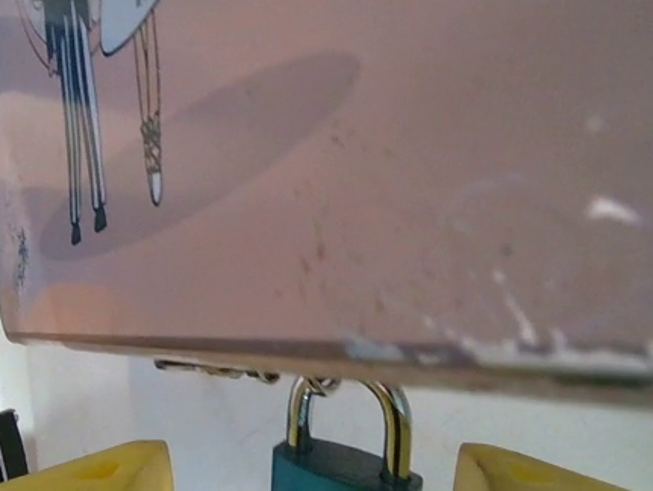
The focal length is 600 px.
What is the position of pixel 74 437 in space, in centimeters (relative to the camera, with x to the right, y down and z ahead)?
(-20.2, 15.4, 46.5)

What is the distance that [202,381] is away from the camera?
263 mm

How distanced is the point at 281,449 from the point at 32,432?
24.15 inches

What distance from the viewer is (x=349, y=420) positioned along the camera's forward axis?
179mm

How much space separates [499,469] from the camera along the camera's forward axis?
0.255 ft

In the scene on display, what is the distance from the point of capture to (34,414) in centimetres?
60.1

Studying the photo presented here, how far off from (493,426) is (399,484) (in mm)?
57

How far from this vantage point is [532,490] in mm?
72

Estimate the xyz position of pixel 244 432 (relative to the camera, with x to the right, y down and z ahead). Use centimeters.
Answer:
(-3.2, 7.4, 23.3)

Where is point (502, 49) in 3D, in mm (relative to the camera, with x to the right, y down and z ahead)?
(13, -15, 46)

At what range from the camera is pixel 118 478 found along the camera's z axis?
74 millimetres

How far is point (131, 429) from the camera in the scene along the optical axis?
349 millimetres

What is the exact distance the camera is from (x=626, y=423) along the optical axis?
0.113 m

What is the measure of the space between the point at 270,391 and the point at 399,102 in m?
0.178

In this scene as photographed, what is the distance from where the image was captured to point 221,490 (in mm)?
253

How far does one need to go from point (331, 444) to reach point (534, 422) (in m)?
0.052
